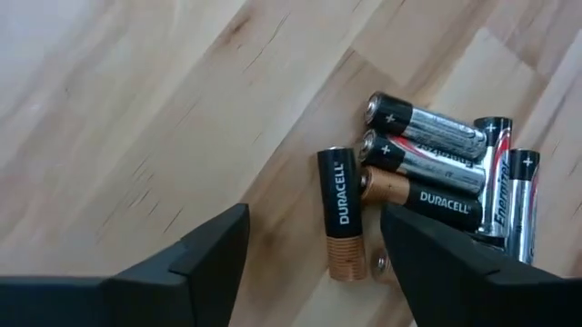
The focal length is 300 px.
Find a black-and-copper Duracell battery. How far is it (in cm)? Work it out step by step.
Location: (336, 159)
Opposite edges: (336, 147), (349, 280)
Apparent size = sqrt((349 - 336)^2 + (280 - 147)^2) = 134 px
Real size: about 4.8 cm
Distance from the camera = focal length * real size / apparent size = 300 * 4.8 / 134 = 10.7 cm
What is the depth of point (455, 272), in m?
0.07
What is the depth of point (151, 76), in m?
0.10
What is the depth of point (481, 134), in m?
0.12
